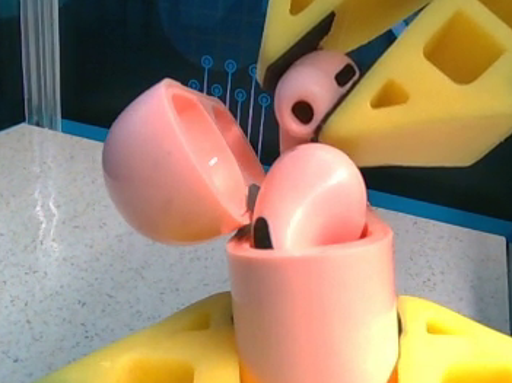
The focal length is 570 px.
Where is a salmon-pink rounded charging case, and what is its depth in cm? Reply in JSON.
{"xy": [315, 306], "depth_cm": 6.2}
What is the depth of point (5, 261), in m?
0.523
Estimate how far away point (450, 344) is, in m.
0.072
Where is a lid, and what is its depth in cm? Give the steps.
Location: (178, 206)
Edges: (134, 102), (222, 233)
Size in pixels = sqrt((222 - 134)^2 + (233 - 102)^2) = 158 px
Actual size: about 2.1 cm
Distance from the camera = focal length * actual size / size in pixels = 570 * 2.1 / 158 = 7.6 cm
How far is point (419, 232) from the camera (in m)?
0.664
